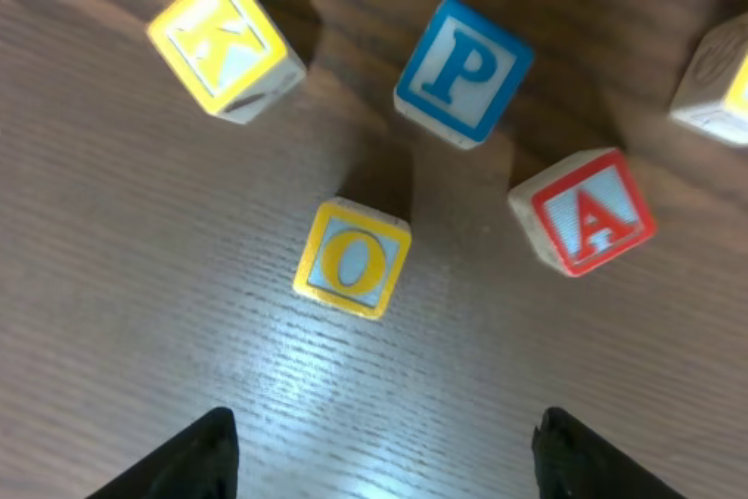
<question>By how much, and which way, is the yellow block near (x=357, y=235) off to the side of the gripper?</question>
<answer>0.7 cm left</answer>
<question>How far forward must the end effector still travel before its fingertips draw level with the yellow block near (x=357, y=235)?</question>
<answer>around 6.4 cm</answer>
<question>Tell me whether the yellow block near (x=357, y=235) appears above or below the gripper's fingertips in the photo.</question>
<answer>above</answer>
